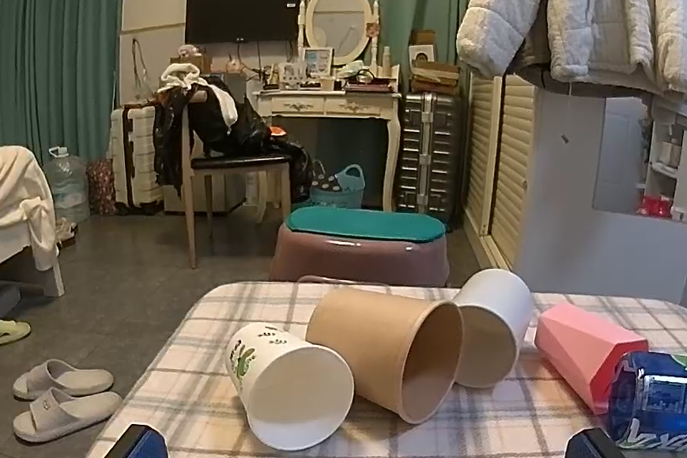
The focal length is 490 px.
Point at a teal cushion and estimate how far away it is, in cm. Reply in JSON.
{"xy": [366, 225], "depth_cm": 91.8}
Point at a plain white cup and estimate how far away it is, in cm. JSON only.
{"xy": [489, 323], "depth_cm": 34.2}
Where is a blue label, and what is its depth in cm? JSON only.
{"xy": [684, 403], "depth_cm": 26.0}
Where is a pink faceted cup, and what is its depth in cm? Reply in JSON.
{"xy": [587, 356], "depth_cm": 32.9}
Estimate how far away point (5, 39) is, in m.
2.391
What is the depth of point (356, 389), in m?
0.310
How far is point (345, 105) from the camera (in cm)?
225.0
